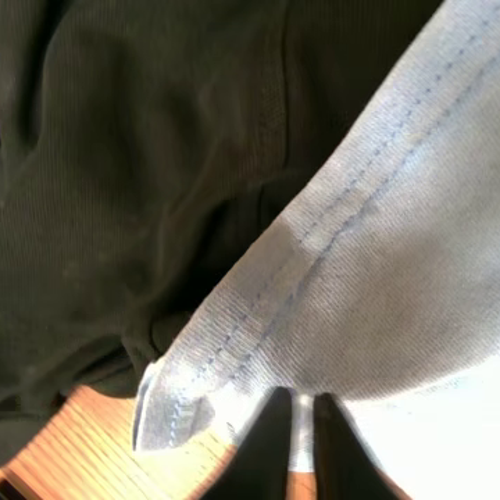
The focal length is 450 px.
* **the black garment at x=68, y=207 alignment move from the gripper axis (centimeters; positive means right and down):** [-7.1, -2.5]
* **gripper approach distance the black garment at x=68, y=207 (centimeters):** 5.6
